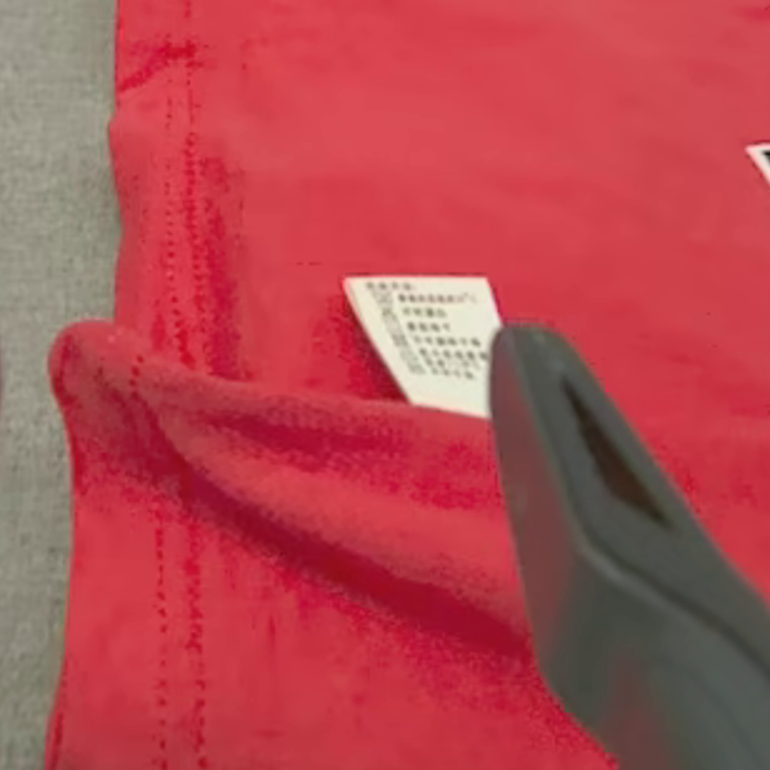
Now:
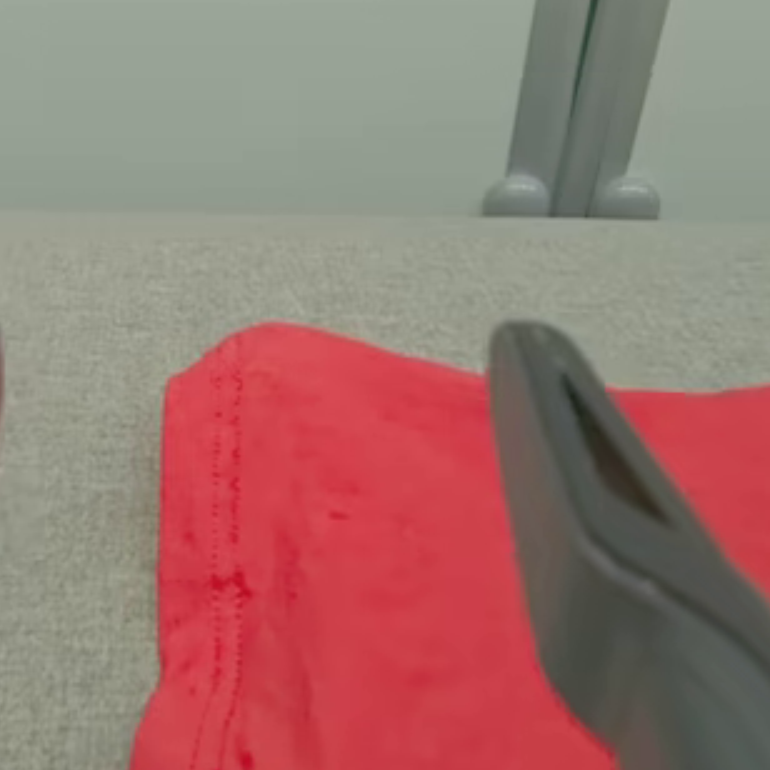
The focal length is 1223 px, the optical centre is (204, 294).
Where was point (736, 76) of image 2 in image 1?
out of view
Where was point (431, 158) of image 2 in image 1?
out of view
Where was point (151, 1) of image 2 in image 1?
out of view
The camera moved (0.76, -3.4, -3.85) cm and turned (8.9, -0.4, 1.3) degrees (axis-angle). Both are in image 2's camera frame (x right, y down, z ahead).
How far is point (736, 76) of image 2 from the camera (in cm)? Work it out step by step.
Same point in image 1: out of view, so can't triangulate
Depth by eye ≈ 70.9 cm
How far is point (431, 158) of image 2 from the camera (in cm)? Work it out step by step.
Same point in image 1: out of view, so can't triangulate
Depth by eye ≈ 73.7 cm
